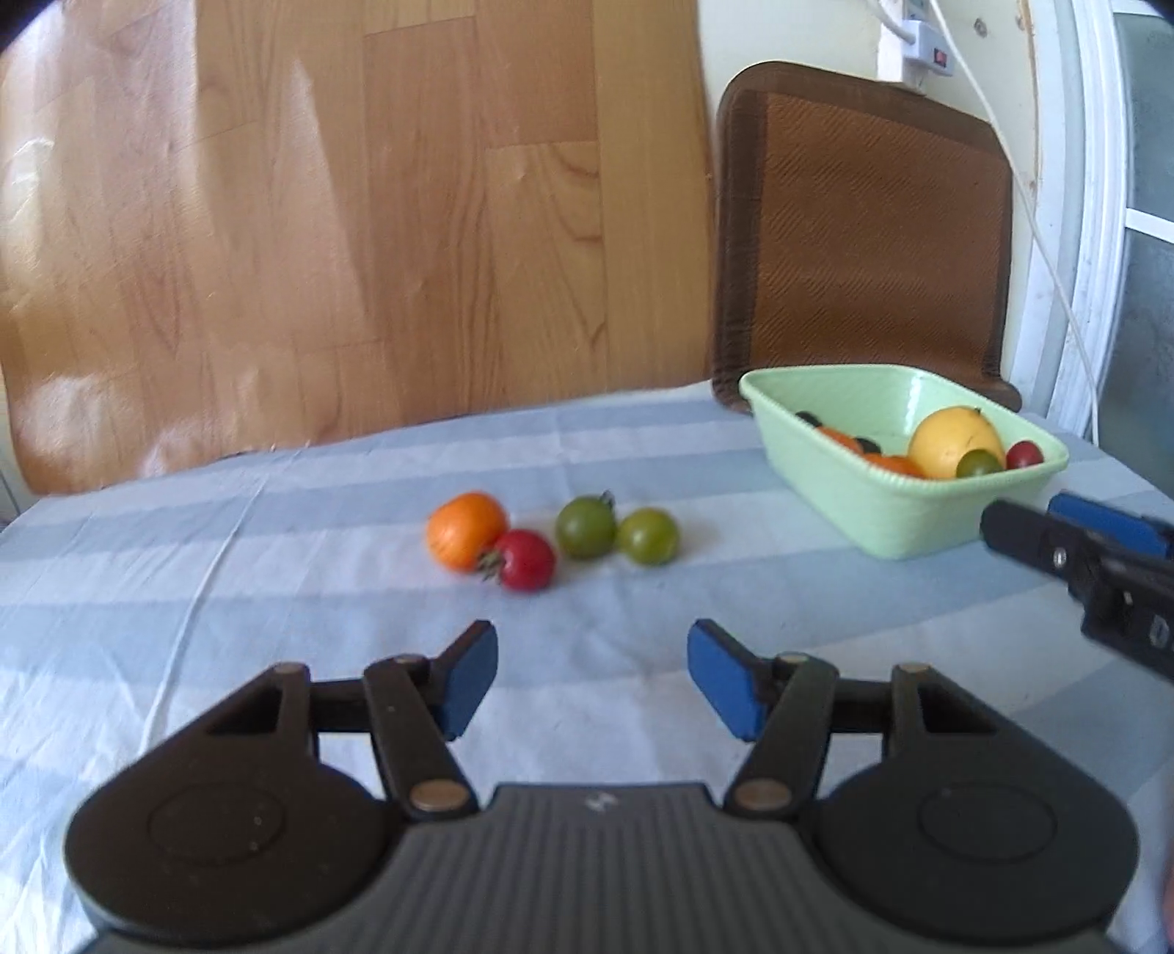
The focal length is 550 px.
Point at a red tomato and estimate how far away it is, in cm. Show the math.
Position in the image: (519, 558)
Opposite edges: (496, 542), (550, 580)
Size in the image = sqrt((550 - 496)^2 + (580 - 542)^2) = 66 px
Real size ≈ 2.8 cm
Distance from the camera = focal length * real size / size in the image = 550 * 2.8 / 66 = 23.3 cm
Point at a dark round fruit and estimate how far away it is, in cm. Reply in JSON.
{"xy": [980, 461], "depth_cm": 22.8}
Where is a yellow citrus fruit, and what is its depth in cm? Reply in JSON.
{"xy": [952, 432], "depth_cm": 25.8}
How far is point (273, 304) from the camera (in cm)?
37.4
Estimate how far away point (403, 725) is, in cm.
7.5
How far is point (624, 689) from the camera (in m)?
0.193
